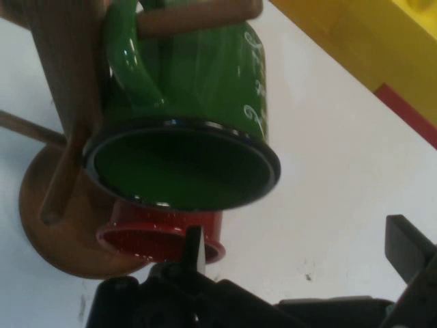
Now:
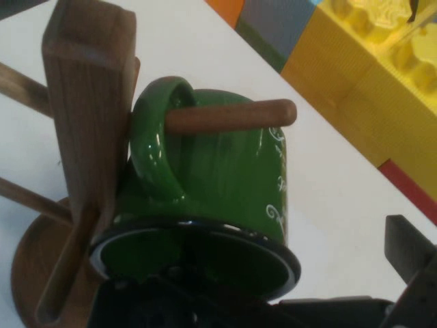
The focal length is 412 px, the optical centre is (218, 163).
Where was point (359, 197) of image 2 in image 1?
[349, 116]
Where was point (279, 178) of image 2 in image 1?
[256, 81]
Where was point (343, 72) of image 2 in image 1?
out of view
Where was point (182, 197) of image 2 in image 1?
[162, 100]
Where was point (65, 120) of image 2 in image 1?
[41, 28]
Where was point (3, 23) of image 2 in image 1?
out of view
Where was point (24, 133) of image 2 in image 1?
[14, 74]
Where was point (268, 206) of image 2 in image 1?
[246, 107]
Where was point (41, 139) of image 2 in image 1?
[32, 79]
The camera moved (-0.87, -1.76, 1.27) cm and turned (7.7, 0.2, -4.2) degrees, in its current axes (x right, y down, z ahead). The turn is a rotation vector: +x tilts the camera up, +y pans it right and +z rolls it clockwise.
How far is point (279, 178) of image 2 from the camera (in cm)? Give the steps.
Match in image 1: (256, 81)
Lens distortion: small
Without the rotation = (256, 81) rotated by (-7.7, -0.2, 4.2) degrees = (258, 140)
Shift in y = 140 - 178 = -38 px
Pixels from centre = 140 - 163 = -23 px
Depth = (focal length × move down - pixels from centre × move ahead) / shift = (412 × (-1.76) - (-23) × 1.27) / (-38) = (-725.12 - (-29.21)) / (-38) = -695.91 / (-38) = 18.3 cm
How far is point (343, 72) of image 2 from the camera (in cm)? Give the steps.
Match in image 1: out of view, so can't triangulate
Estimated depth ≈ 85.3 cm
